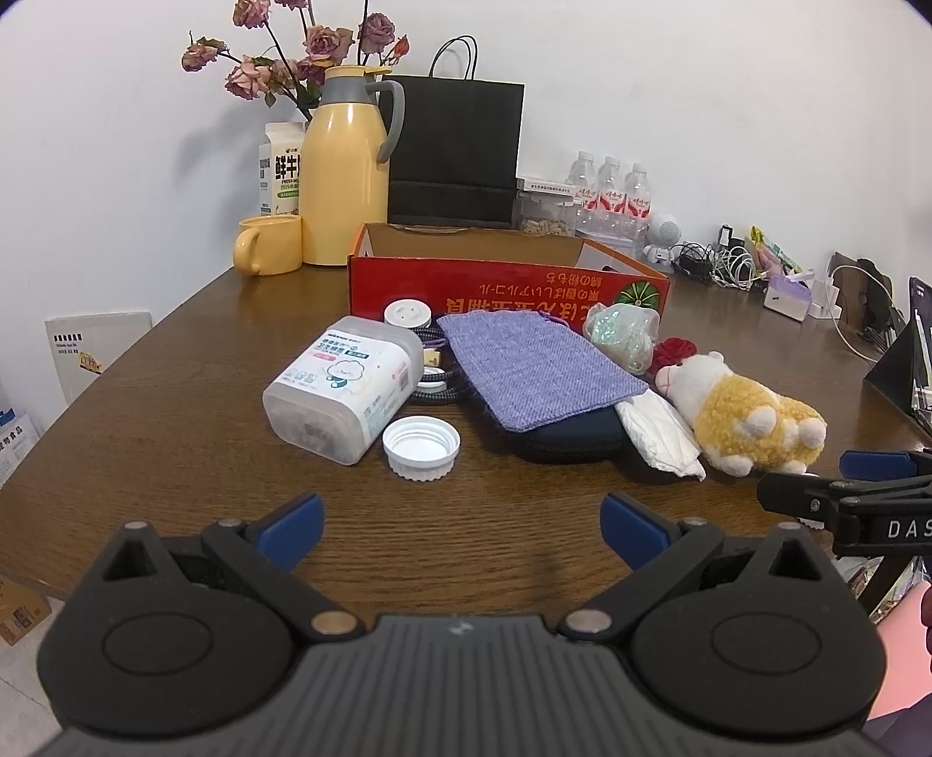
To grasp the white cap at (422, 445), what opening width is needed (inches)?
1.6 inches

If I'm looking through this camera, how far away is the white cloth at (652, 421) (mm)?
243 millimeters

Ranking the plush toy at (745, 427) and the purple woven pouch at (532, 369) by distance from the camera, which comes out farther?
the purple woven pouch

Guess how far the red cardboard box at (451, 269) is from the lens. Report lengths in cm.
37.8 centimeters

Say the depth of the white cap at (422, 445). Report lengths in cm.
23.1 centimeters

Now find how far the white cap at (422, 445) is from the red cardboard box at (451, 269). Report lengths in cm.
20.1 centimeters

